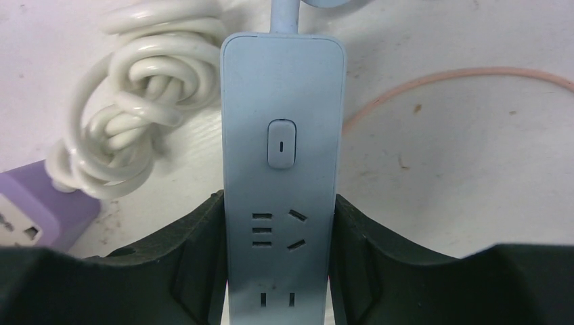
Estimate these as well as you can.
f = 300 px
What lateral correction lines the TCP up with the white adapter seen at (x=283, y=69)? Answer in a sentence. In the left-right direction, the white adapter seen at (x=283, y=69) is displaced from the claw by 0.3 cm to the right.
